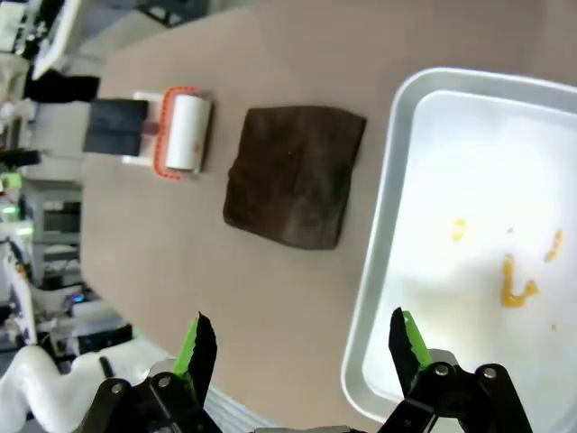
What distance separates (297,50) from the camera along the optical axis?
378 millimetres

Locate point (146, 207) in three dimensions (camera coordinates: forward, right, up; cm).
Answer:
(55.9, -25.7, 2.8)

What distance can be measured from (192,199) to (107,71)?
1.654ft

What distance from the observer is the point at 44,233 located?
64.90 inches

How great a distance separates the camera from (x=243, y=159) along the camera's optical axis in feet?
1.348

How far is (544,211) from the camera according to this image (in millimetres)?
233

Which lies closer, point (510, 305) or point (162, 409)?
point (162, 409)

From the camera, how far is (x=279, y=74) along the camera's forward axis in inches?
15.44

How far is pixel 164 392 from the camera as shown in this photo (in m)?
0.087

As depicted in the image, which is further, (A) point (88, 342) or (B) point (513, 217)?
(A) point (88, 342)

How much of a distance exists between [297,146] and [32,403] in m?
0.691

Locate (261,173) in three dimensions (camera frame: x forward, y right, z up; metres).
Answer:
(0.392, -0.033, 0.059)

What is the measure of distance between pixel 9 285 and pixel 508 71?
10.038ft

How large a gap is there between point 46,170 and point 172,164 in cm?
288.5

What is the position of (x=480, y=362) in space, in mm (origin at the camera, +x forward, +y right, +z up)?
(265, 188, -136)

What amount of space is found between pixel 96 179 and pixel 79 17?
3.525 ft

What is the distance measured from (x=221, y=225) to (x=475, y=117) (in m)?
0.343

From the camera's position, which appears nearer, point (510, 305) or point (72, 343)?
point (510, 305)

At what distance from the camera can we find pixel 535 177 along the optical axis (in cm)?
23.8

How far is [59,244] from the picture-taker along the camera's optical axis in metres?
1.768

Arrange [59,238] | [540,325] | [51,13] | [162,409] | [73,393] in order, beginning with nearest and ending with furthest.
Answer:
[162,409] < [540,325] < [73,393] < [51,13] < [59,238]

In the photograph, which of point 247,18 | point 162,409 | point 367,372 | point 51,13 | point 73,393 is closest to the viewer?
point 162,409

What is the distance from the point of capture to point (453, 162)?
28.1 centimetres
